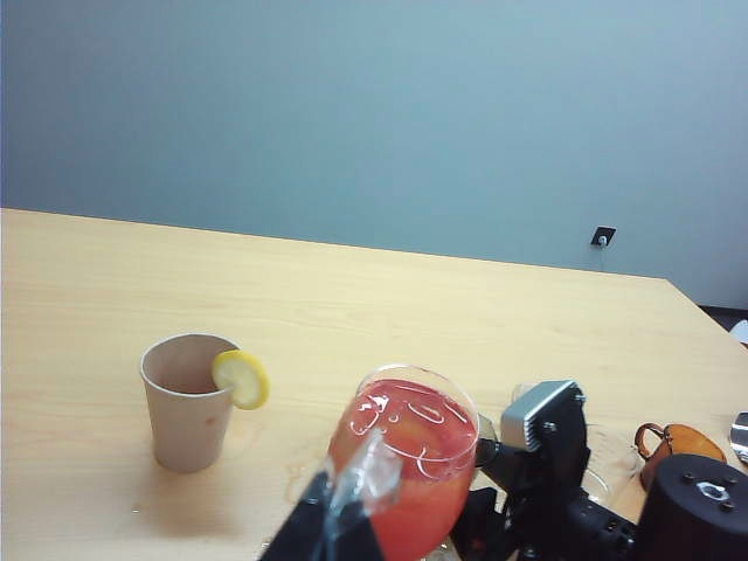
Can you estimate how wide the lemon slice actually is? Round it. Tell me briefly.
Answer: Approximately 5 cm.
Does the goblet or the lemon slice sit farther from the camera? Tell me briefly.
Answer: The more distant is the lemon slice.
